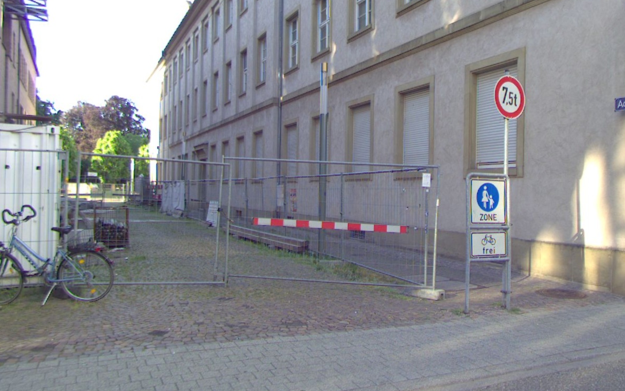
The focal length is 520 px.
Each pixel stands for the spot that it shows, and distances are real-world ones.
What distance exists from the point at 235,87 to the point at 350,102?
11775 mm

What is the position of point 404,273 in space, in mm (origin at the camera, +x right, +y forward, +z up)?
(1632, 9156, -1333)

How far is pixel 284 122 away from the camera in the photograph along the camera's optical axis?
2130 centimetres

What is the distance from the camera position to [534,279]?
28.7 feet

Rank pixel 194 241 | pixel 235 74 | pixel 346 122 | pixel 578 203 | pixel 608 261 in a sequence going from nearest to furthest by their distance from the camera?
pixel 608 261
pixel 578 203
pixel 194 241
pixel 346 122
pixel 235 74

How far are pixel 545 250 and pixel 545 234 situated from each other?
0.92 feet

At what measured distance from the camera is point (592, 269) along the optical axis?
8334 mm

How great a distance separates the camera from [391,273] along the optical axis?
9346 millimetres

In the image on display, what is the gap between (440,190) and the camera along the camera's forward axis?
39.3ft

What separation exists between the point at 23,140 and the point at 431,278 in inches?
262

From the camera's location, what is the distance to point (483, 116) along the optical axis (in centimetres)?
1091

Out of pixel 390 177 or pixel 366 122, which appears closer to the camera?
pixel 390 177

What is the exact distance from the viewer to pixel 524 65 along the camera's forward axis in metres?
9.65

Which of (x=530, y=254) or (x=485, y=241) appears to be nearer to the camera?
(x=485, y=241)

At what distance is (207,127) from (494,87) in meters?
26.2

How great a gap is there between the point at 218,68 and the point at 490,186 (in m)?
24.4

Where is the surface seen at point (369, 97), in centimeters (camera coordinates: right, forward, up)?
(165, 1485, 271)

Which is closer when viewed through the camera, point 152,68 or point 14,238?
point 14,238

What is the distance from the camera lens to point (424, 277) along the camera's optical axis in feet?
28.3

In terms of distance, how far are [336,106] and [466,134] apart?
631cm

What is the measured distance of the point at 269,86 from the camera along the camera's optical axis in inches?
853

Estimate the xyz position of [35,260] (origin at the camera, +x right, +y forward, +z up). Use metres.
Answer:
(-3.62, 6.91, -0.81)

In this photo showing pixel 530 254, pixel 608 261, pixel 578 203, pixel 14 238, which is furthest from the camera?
pixel 530 254
